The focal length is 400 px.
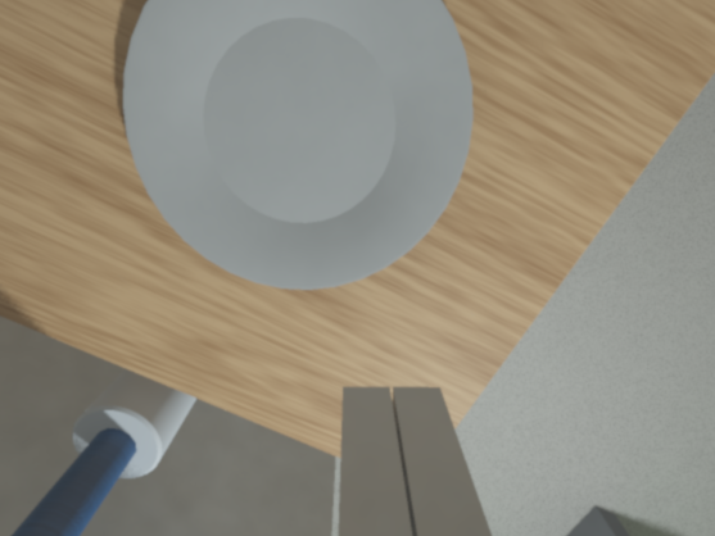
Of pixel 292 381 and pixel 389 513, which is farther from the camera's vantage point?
pixel 292 381

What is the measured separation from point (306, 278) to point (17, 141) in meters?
0.260

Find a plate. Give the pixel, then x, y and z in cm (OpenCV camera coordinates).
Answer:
[298,114], at (-4.6, -11.9, 30.9)

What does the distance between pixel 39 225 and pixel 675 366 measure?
1776 mm

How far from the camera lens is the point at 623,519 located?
1634mm

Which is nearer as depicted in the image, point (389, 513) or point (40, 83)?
point (389, 513)

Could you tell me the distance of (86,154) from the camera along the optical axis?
319 mm

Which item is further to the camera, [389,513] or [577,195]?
[577,195]

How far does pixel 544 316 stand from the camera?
135.1 cm

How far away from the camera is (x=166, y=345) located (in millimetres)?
375

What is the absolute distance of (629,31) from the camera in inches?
11.80

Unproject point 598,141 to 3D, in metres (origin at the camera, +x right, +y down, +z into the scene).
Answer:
(0.188, -0.099, 0.323)

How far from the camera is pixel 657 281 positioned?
131.7 centimetres

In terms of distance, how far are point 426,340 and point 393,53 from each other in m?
0.242

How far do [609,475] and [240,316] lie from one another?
1.765m

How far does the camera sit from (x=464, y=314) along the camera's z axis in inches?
14.51

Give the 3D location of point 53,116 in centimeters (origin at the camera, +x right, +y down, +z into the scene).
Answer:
(-24.3, -12.1, 31.0)

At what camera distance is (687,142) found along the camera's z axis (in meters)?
1.186
